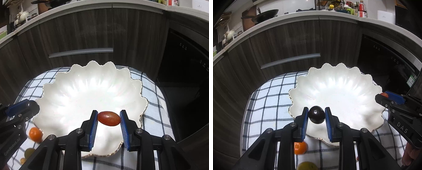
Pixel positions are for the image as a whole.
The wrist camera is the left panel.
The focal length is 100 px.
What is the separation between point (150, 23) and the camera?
49.7cm

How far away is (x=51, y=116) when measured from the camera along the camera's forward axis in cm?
22.4

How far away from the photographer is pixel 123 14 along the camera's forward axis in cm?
48.7

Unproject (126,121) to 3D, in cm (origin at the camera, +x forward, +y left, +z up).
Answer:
(8.7, -2.2, -3.6)

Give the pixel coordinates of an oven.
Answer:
(200, 76)

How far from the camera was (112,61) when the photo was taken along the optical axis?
0.753 m

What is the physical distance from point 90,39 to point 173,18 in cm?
60.4

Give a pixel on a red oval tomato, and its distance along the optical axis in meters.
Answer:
(109,118), 0.105 meters

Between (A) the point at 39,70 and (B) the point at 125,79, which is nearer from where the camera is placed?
(B) the point at 125,79

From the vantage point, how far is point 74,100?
0.922 feet

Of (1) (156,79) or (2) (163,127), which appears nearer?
(2) (163,127)

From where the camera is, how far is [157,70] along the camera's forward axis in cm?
75.2

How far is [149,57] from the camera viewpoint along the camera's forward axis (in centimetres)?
69.5

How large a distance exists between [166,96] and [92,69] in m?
0.623

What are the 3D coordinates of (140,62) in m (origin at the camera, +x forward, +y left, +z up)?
(0.736, -0.297, 0.187)

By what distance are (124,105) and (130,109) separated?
0.029 metres

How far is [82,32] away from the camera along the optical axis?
0.597 metres

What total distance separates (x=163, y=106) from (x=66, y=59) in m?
0.783
